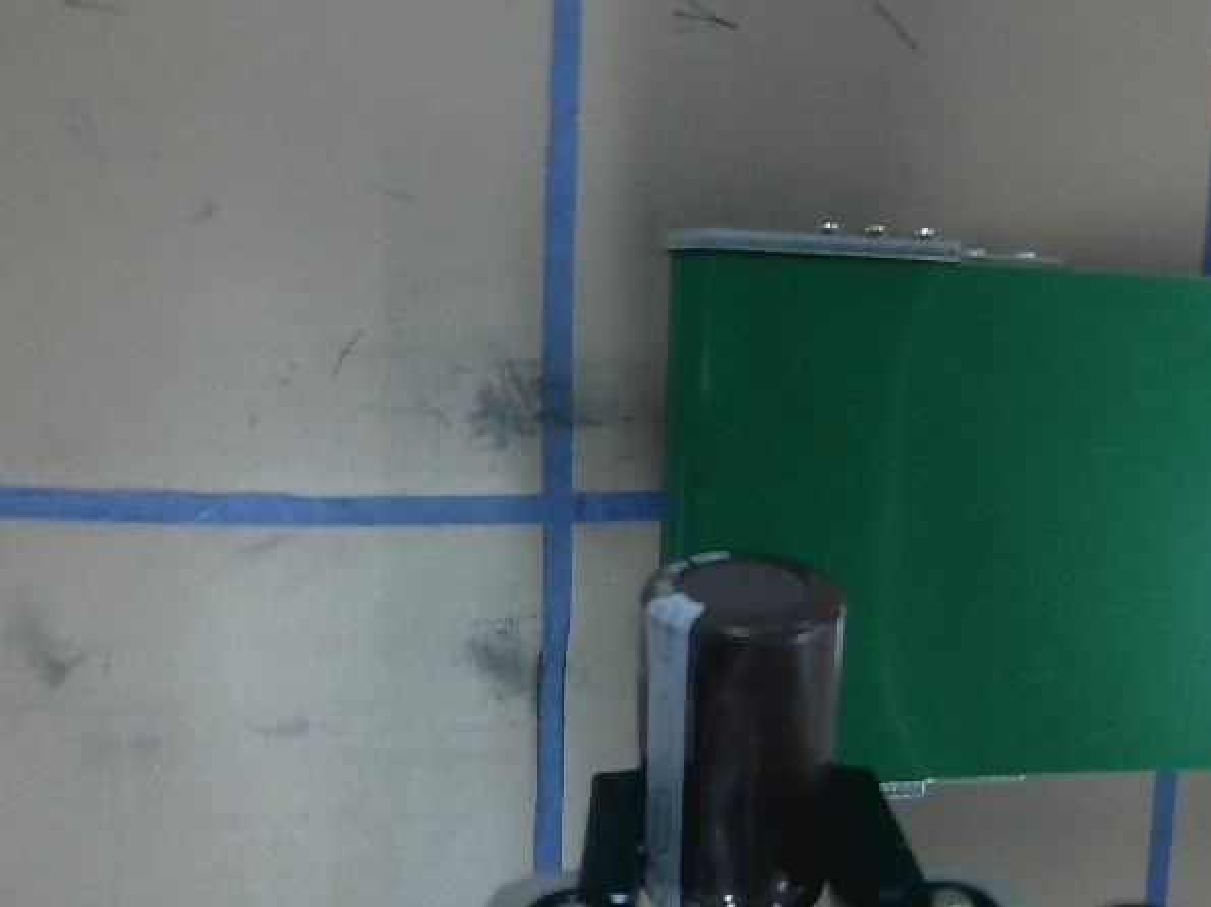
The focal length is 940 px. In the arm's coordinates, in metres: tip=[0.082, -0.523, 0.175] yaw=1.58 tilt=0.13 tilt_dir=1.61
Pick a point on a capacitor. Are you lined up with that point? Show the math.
Capacitor: pixel (739, 629)
Where the gripper would land: (729, 829)
Error right in the picture ≈ -0.005 m
Error up in the picture ≈ 0.043 m
Picture right, in the arm's axes = (cos(yaw), sin(yaw)) = (cos(1.58), sin(1.58)) = (-0.009, 1.000)
Picture up, in the arm's axes = (-sin(yaw), cos(yaw)) = (-1.000, -0.009)
Move = error right · picture right + error up · picture up = -0.005 · (-0.009, 1.000) + 0.043 · (-1.000, -0.009) = (-0.043, -0.005) m
Goal = tip + move = (0.082, -0.523) + (-0.043, -0.005) = (0.039, -0.528) m
Distance to move = √((-0.043)² + (-0.005)²) = 0.043 m
Lined up (within 0.02 m)? 0.043 ≥ 0.02, so no
